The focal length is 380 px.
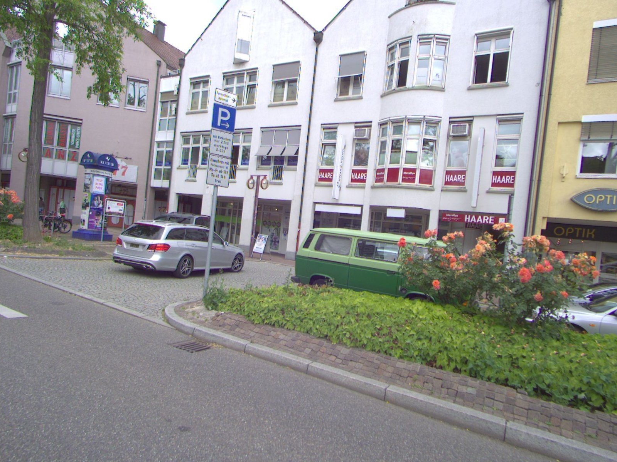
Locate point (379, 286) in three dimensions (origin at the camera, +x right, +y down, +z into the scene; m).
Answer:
(1.66, 1.26, 8.95)

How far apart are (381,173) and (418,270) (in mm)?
12136

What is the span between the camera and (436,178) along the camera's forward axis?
54.7ft

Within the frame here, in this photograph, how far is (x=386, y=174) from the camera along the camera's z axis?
17.5 m

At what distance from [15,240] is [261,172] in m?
11.8

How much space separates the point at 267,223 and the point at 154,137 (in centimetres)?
1120

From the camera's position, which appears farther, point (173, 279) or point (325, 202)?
point (325, 202)

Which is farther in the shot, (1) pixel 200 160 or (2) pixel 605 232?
(1) pixel 200 160

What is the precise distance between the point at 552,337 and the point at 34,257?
11938mm

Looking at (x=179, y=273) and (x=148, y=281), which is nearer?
(x=148, y=281)

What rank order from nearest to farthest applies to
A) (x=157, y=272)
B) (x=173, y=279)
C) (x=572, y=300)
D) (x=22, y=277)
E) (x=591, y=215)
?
(x=572, y=300) → (x=22, y=277) → (x=173, y=279) → (x=157, y=272) → (x=591, y=215)

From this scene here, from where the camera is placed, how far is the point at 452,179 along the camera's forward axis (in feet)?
54.4

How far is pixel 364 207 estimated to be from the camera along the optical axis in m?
18.2

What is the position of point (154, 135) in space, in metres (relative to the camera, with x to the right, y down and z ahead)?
(-11.29, -6.74, 27.78)

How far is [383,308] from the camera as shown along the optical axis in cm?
588

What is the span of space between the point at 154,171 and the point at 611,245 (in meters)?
26.7

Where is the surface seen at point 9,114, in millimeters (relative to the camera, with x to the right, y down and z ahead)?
(-21305, -7978, 26942)

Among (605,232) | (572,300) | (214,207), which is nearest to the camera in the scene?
(572,300)

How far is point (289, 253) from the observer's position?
20.1m

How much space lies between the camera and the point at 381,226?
23.6 meters

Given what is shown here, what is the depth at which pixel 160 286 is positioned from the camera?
9115mm

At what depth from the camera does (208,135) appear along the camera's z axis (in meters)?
6.09

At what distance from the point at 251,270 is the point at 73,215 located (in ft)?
62.5
